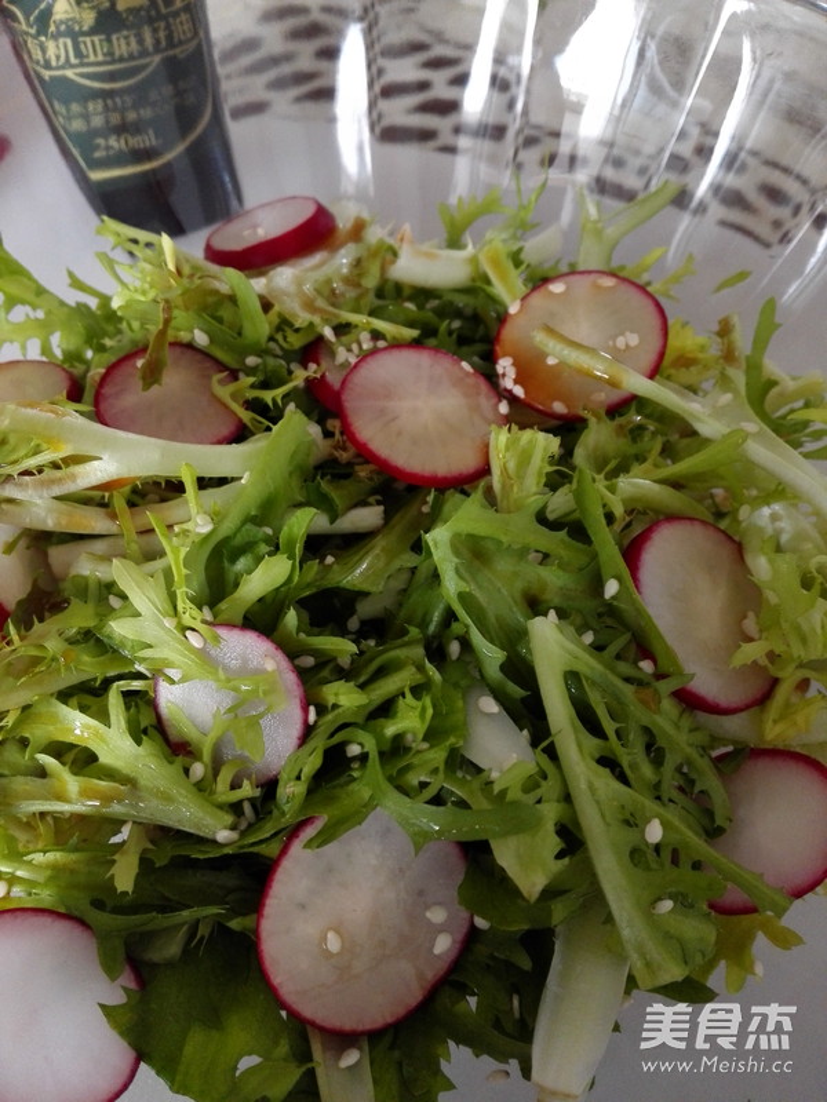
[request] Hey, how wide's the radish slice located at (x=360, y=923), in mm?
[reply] It's about 29 mm across.
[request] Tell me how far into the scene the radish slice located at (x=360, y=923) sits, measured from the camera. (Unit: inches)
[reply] 6.3 in from the camera.
